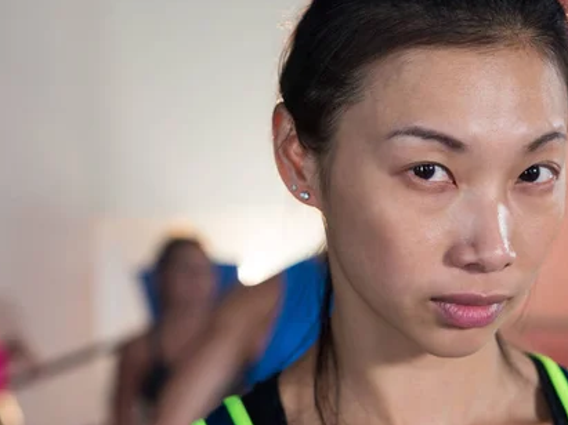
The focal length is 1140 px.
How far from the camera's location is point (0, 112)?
4063mm

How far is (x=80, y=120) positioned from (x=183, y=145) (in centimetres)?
43

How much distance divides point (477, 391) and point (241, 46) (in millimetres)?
3210

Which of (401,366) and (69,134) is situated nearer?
(401,366)

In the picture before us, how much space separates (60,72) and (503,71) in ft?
12.1

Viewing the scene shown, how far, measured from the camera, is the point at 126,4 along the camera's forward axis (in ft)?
13.8

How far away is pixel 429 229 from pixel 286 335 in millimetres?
697

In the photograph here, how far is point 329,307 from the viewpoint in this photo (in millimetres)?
879

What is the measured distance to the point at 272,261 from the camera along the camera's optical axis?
4.08 meters

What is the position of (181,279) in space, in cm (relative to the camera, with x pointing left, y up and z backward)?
(28, -18, -315)

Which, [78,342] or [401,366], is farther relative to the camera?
[78,342]

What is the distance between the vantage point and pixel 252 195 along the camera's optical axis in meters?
4.03

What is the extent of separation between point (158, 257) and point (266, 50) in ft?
3.16

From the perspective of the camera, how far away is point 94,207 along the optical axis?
4284mm

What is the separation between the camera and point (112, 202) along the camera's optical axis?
4303 mm

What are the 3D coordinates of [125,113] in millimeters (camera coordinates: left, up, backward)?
(592, 368, -4255)

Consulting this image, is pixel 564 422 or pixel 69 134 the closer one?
pixel 564 422

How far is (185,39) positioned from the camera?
405cm

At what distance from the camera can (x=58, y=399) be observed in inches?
162

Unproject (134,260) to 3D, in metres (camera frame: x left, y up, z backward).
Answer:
(0.55, -0.18, -4.20)

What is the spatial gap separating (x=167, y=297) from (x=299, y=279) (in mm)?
1901
